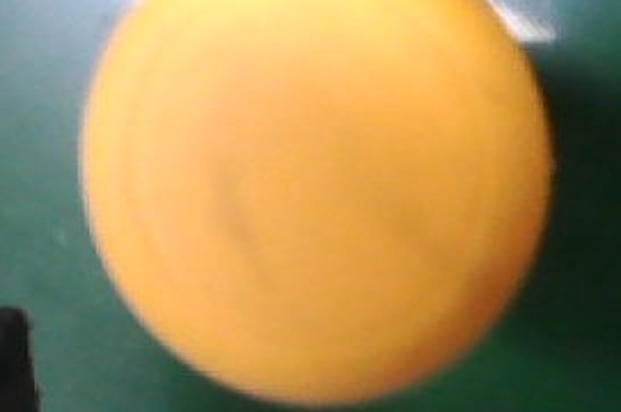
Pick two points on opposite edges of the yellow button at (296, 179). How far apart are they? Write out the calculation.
True size ≈ 4.1 cm
Endpoints: (129, 305), (503, 25)
Size in pixels = √((503 − 129)² + (305 − 25)²) = 467 px
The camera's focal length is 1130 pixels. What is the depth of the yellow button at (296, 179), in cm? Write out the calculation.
Depth = focal length × true size ÷ size in pixels = 1130 × 4.1 ÷ 467 = 9.9 cm
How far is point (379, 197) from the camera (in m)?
0.096
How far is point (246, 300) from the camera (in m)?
0.096
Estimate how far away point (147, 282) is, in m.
0.099
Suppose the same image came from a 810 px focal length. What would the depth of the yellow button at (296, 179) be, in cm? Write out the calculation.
Depth = focal length × true size ÷ size in pixels = 810 × 4.1 ÷ 467 = 7.1 cm
